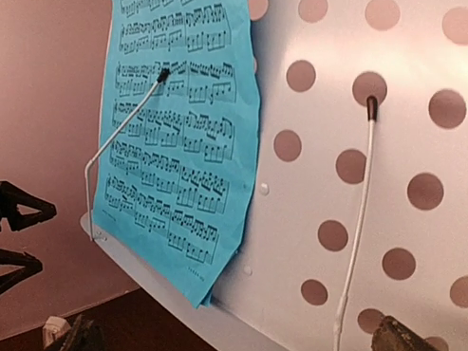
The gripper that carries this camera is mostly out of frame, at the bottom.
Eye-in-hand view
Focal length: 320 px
The blue sheet at (174, 194): how far in front of the fingers, along the direction the hand points? Use cm. No need to be exact.
17 centimeters
lateral delta fingertips to the blue sheet at (174, 194)
Use cm. No need to be exact.
5 centimeters to the left
